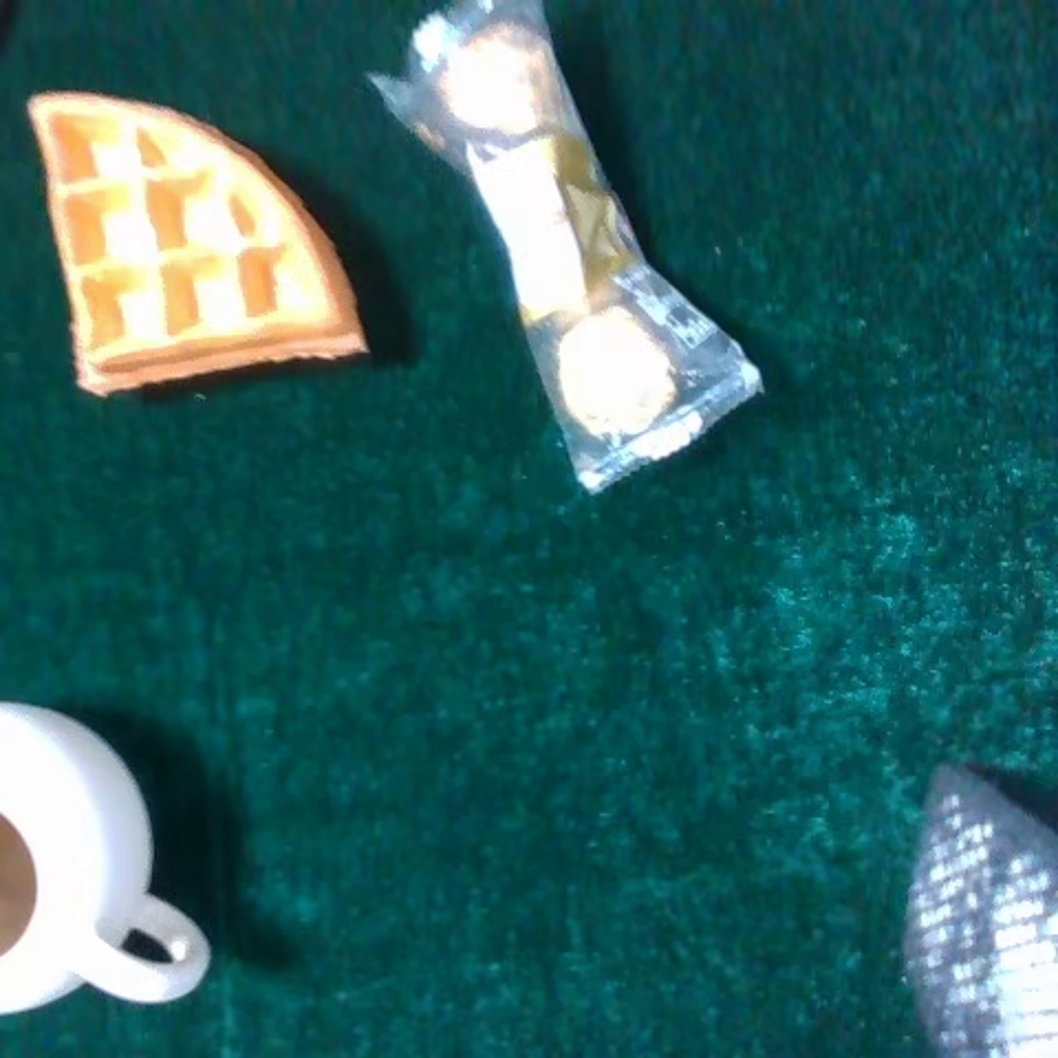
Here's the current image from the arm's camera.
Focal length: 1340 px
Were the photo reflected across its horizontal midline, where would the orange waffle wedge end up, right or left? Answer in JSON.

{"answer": "left"}

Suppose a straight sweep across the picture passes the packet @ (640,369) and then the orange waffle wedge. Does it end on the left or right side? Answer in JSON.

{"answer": "left"}

